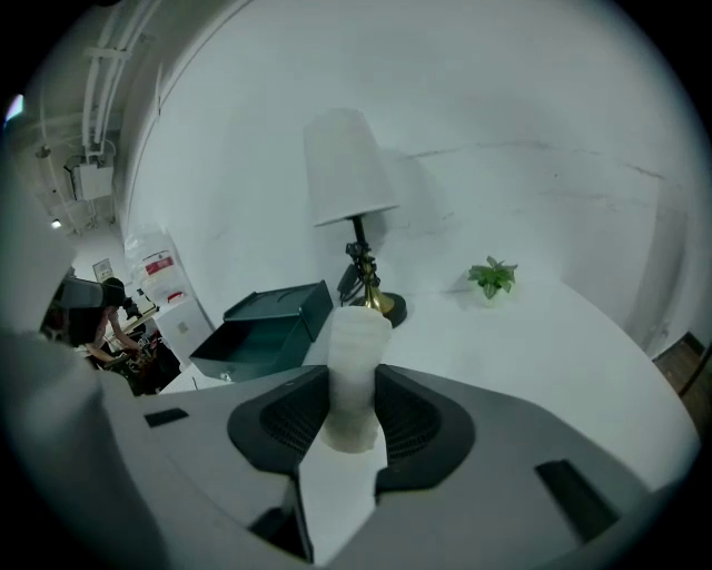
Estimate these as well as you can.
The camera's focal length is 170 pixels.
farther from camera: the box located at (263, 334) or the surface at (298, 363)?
box located at (263, 334)

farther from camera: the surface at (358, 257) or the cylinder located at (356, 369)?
surface at (358, 257)

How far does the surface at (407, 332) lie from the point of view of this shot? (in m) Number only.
0.30

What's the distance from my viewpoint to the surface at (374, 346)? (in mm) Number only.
100

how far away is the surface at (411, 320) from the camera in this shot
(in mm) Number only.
328

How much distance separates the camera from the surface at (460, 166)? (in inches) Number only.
10

